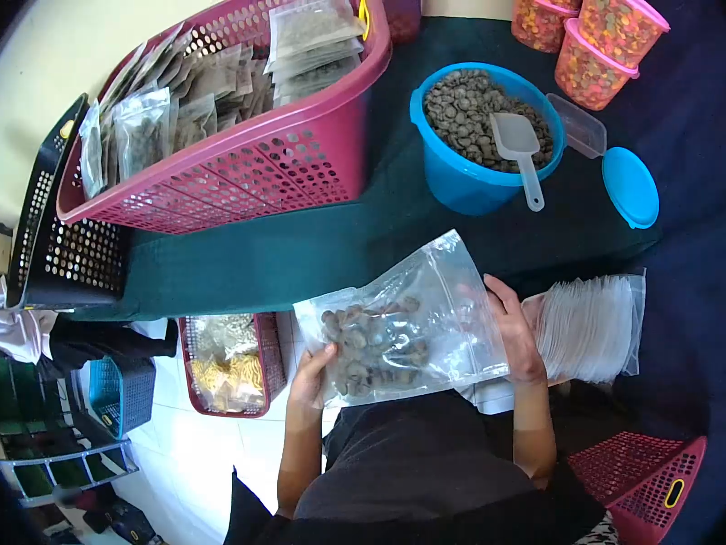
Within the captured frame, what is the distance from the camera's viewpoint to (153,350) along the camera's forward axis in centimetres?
133.1

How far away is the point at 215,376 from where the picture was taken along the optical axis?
0.936 m

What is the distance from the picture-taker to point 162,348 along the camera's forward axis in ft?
4.421

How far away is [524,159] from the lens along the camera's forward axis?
0.261 meters

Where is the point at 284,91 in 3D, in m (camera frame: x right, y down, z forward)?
(-0.116, -0.261, 0.331)

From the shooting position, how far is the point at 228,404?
3.065 feet

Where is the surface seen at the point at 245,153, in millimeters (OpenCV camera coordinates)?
(-120, -119, 245)

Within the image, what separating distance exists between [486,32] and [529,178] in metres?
0.698

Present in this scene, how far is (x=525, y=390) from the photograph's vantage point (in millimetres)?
266

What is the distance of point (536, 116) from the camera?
11.81 inches

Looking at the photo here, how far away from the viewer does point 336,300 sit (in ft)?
0.987

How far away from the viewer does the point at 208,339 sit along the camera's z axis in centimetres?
104.6

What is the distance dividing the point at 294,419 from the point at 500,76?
0.564m

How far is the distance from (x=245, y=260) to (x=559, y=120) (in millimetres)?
580

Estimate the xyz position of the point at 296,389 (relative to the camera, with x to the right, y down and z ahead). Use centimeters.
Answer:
(-7.9, 13.8, 30.2)
